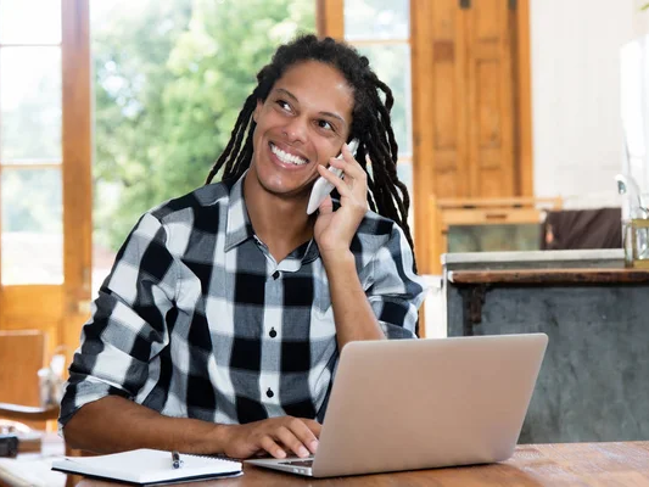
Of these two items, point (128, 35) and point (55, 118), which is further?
point (128, 35)

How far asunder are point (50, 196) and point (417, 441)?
513cm

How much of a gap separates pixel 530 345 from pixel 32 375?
4.20m

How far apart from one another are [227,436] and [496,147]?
4946 mm

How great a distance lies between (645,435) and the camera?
3.32 m

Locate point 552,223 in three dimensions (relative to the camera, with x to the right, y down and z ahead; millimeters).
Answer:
(980, -86, 4868)

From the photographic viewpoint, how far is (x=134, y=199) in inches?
514

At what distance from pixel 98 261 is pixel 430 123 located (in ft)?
25.6

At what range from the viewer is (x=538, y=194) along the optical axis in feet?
20.2

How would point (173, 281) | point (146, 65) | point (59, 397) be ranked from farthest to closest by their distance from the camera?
point (146, 65)
point (59, 397)
point (173, 281)

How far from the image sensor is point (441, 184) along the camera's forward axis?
20.3 ft

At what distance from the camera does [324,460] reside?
4.17 ft

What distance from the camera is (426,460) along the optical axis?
53.5 inches

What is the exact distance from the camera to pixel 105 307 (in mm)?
1716

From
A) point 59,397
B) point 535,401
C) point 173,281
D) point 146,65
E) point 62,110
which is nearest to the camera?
point 173,281

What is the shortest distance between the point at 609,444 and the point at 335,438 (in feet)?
1.48

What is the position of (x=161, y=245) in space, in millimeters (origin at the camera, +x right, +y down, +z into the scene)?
(-260, 3, 1797)

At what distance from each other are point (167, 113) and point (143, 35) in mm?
1083

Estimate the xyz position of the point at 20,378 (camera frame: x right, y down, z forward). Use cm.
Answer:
(-141, 62, 519)

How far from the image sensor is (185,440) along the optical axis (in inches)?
60.0

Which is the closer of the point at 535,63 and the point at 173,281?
the point at 173,281

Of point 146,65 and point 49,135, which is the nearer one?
point 49,135

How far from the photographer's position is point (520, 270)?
127 inches
